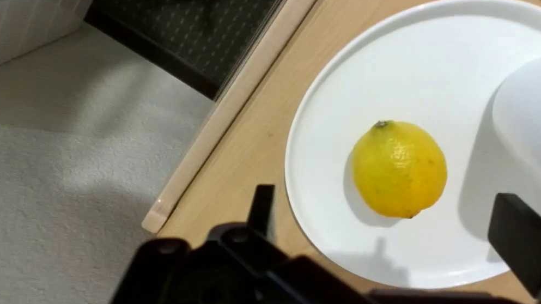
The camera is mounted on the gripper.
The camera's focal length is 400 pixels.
What would you say the width of the lemon at (401,171) is? Tell me briefly.
The lemon at (401,171) has a width of 2.6 in.
How far off is the lemon at (401,171) from the plate at (435,57)? Use a full sentence.
A straight line from the plate at (435,57) to the lemon at (401,171) would be 3.6 in long.
How far is the plate at (435,57) from where the picture was taken? Use a full sentence.
In camera coordinates, the plate at (435,57) has a depth of 11.6 in.
